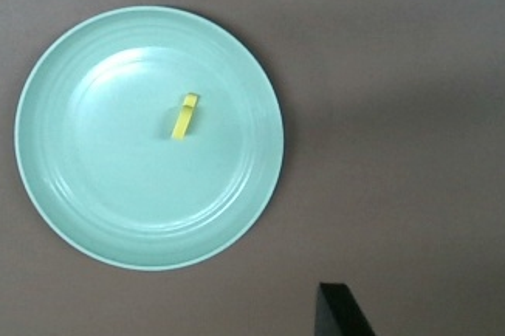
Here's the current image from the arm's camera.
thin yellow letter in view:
Yes
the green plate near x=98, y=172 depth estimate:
46.9cm
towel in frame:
No
